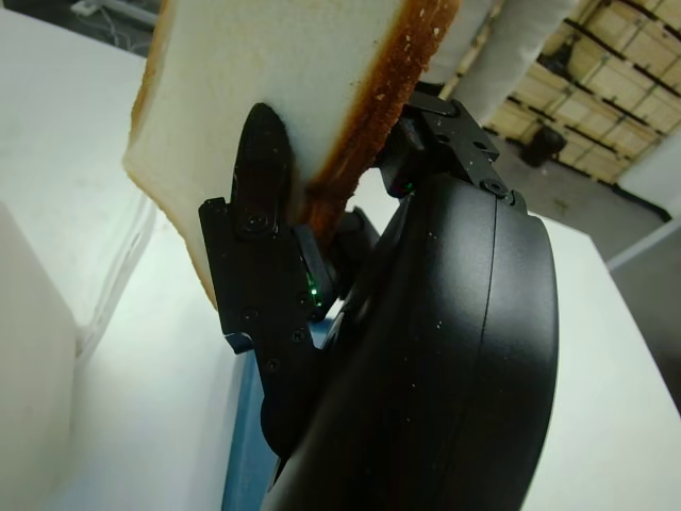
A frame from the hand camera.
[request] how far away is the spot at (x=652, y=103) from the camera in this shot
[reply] 281.9 cm
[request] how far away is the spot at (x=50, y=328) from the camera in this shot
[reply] 15.3 cm
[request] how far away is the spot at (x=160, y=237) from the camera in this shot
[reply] 26.9 cm
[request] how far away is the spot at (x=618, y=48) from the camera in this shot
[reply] 260.4 cm
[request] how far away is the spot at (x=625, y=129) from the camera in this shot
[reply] 298.9 cm
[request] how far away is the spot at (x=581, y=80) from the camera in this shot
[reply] 278.2 cm
